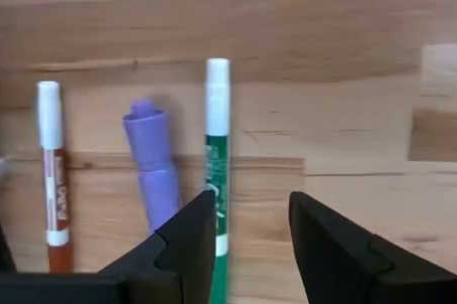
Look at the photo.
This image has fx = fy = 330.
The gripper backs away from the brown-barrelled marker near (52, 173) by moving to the right.
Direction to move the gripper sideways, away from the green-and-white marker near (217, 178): right.
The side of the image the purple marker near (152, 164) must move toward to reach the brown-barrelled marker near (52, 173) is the left.
